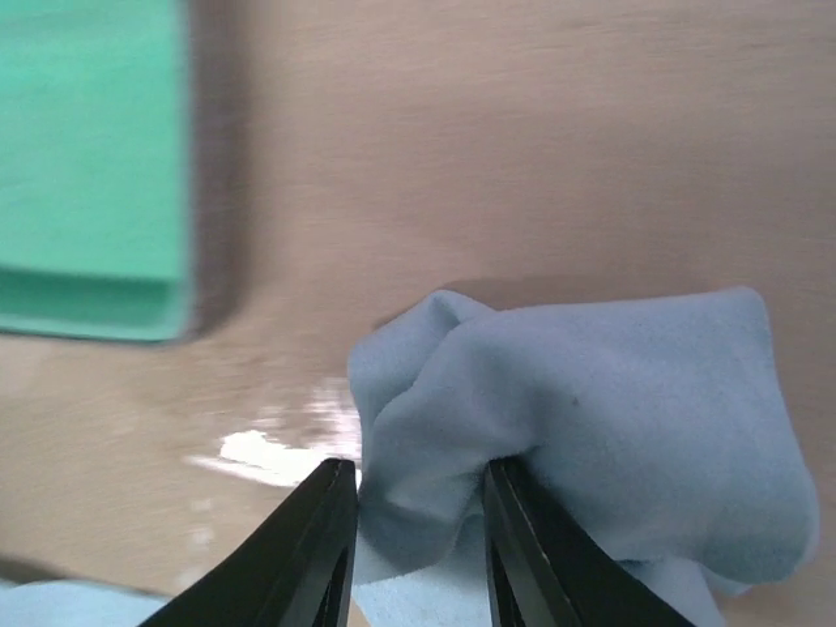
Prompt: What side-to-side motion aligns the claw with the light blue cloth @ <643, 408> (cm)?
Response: 3.4 to the right

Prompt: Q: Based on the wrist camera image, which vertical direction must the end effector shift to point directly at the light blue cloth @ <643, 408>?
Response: up

